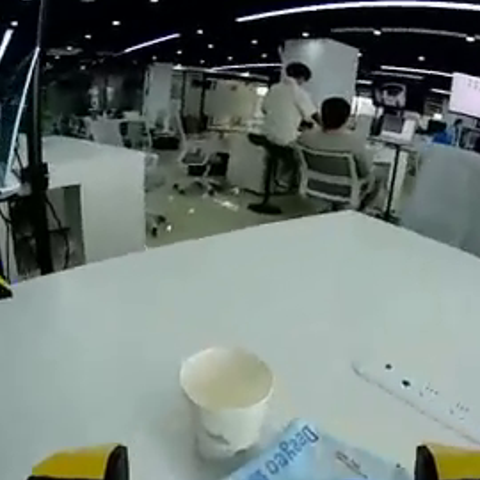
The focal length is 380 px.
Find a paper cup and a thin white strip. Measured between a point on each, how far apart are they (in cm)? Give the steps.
Paper cup: at (224, 381), depth ~ 28.7 cm
Thin white strip: at (356, 4), depth ~ 357.0 cm
Gap in the image plane ~ 365.8 cm
Depth gap = 357.0 - 28.7 = 328.3 cm
Straight-line distance = sqrt(gap in the image plane**2 + depth gap**2) = sqrt(365.8**2 + 328.3**2) = 491.5 cm
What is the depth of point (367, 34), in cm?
484.7
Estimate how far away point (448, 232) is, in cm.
101.0
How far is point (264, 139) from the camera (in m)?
3.741
